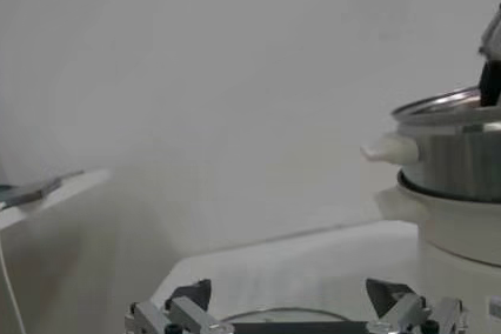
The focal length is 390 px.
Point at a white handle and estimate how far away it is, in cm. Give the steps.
Pixel: (395, 148)
Endpoints: (367, 144), (419, 152)
Span in pixels = sqrt((419 - 367)**2 + (152 - 144)**2) = 53 px
Actual span ~ 5.2 cm
Depth = focal length * actual span / span in pixels = 390 * 5.2 / 53 = 38.3 cm
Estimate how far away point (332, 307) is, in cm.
48.2
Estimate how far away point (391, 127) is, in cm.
69.4
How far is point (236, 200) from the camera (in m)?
0.750
